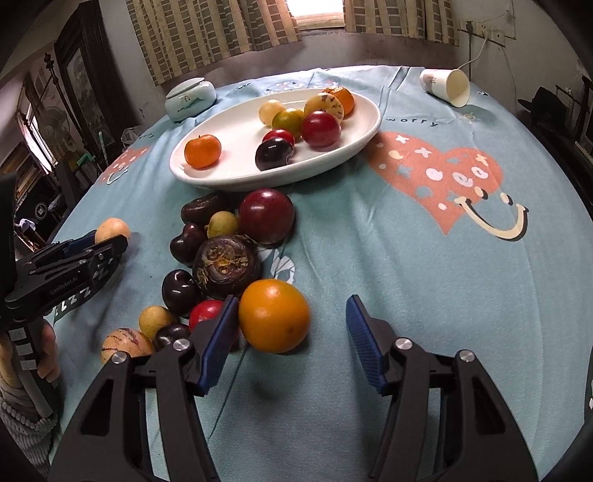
Between the dark plum located at (x=274, y=153) and pixel (x=161, y=135), the one closer to the camera is the dark plum located at (x=274, y=153).
Seen from the camera, pixel (x=330, y=132) lies at a depth of 201 millimetres.
Measured from the camera, the farther of pixel (x=230, y=262) and pixel (x=264, y=322) is pixel (x=230, y=262).
Going straight from the dark plum located at (x=274, y=153) to pixel (x=203, y=417) covers 202 millimetres.
Of pixel (x=203, y=417) and pixel (x=126, y=318), the camera is closer to pixel (x=203, y=417).
Judging by eye, pixel (x=294, y=220) is 174 millimetres from the camera.
Straight-line distance, pixel (x=294, y=220) to pixel (x=161, y=135): 426 millimetres.
